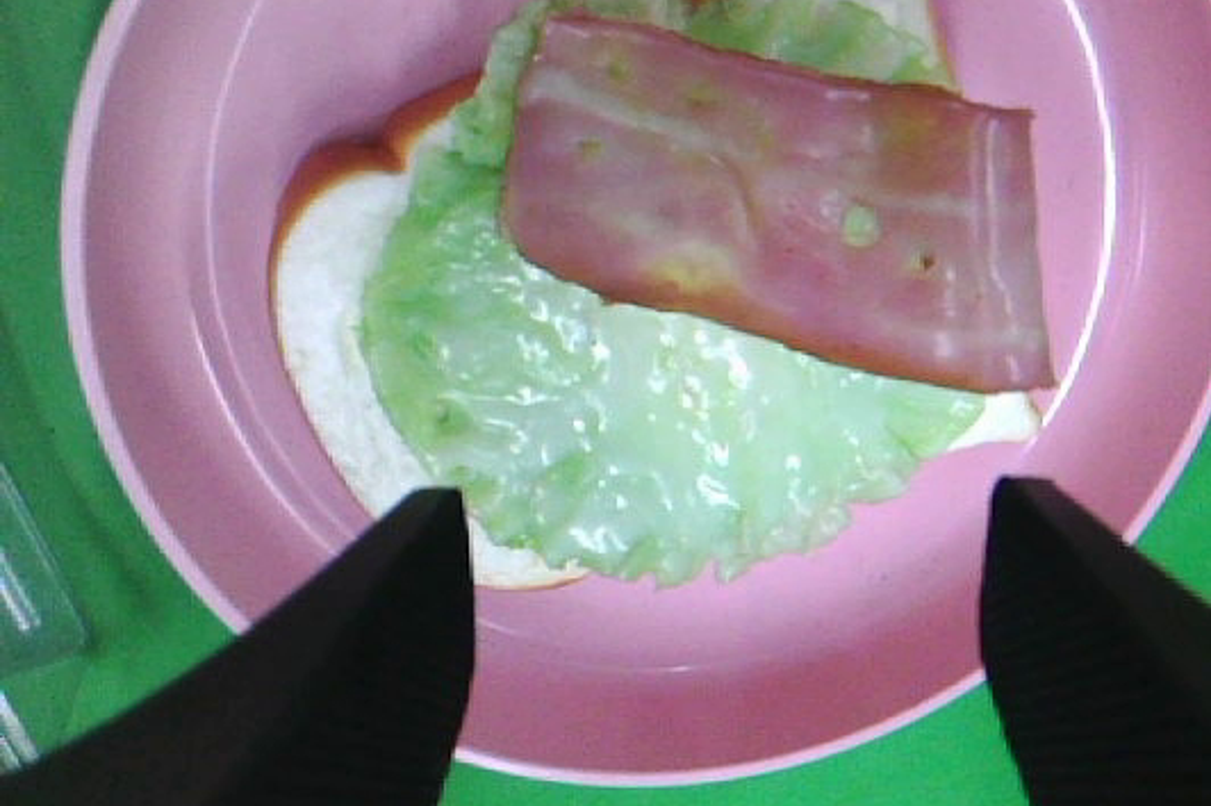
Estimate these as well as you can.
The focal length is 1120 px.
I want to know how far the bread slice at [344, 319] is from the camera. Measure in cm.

Around 19.6 centimeters

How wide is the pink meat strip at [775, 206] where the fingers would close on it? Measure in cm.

Around 4.2 centimeters

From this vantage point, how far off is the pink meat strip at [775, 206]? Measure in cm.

Around 17.4 centimeters

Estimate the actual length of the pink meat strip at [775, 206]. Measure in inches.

Around 3.4 inches

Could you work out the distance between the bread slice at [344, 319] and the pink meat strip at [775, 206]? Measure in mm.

Around 79 millimeters

